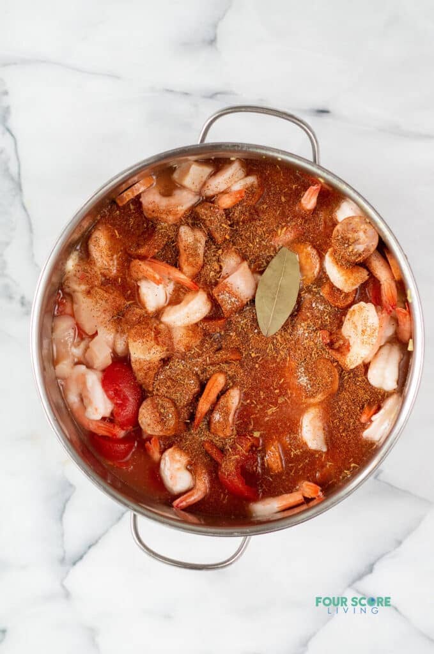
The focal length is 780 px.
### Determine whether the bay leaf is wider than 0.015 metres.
yes

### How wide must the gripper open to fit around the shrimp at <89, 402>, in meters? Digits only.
0.027

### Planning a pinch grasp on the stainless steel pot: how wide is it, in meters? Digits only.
0.276

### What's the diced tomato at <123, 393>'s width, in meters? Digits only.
0.025

